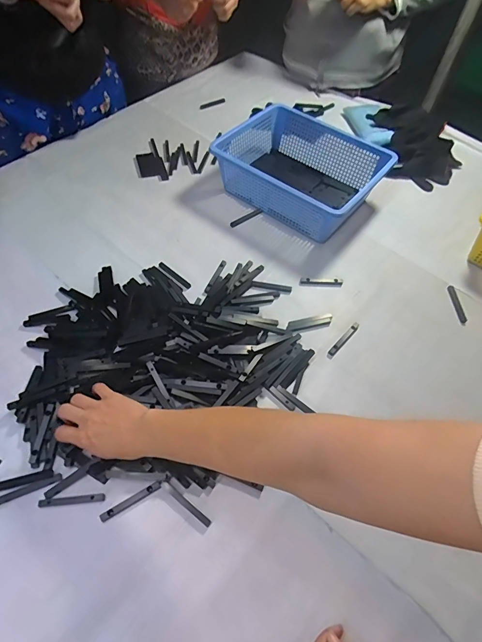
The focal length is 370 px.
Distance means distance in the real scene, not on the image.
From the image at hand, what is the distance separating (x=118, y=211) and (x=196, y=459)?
1.833 feet

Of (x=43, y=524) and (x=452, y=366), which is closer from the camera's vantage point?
(x=43, y=524)

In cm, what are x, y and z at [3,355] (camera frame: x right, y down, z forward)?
(-35.5, 5.1, 55.5)

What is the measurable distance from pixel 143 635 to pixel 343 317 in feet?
1.63

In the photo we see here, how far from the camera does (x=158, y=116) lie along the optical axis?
0.92 m

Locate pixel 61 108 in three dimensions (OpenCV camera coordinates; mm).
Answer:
(-381, -453, 788)

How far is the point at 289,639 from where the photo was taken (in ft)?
1.30

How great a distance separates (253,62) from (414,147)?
0.56 meters

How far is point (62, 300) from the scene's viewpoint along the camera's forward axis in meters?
0.62

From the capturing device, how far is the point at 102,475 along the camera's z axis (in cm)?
47.0

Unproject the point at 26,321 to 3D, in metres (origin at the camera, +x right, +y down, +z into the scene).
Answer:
(-0.339, 0.000, 0.587)

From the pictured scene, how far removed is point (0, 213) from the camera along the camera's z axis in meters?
0.72

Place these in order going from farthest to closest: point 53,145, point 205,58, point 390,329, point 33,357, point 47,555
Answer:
1. point 205,58
2. point 53,145
3. point 390,329
4. point 33,357
5. point 47,555

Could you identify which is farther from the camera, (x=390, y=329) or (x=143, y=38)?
(x=143, y=38)

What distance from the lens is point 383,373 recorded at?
58.1 centimetres

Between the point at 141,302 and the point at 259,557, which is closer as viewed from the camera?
the point at 259,557

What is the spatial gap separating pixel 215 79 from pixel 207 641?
1177mm

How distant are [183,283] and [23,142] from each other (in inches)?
19.70

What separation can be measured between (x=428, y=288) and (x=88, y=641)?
698 mm

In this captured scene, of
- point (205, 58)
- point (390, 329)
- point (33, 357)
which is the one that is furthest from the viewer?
point (205, 58)

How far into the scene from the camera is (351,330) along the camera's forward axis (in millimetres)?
612

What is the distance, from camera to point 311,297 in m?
0.65

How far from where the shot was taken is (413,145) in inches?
33.81
